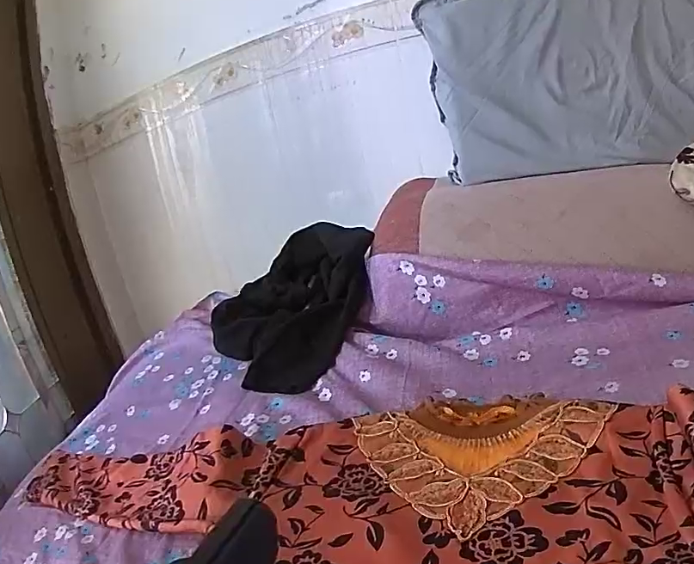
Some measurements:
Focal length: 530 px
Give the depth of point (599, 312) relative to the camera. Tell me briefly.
Depth: 69.1 cm.
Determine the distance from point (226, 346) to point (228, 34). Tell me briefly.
Looks like 71.1 cm.
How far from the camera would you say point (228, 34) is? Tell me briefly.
Its depth is about 110.0 cm.
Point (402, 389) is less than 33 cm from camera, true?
Nope.
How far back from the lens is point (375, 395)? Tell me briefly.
68.2 cm from the camera.
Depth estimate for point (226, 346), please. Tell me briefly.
I'd estimate 84.5 cm.
